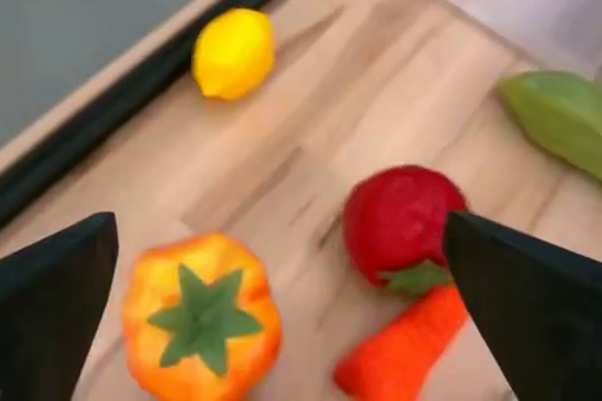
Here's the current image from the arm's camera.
1. open gripper how much for the lemon at 233,56? Reply in plain English.
Best guess: 5 centimetres.
2. How far from the camera would you say the orange-yellow tomato at 205,304 is? Reply in plain English.
I'd estimate 20 centimetres.
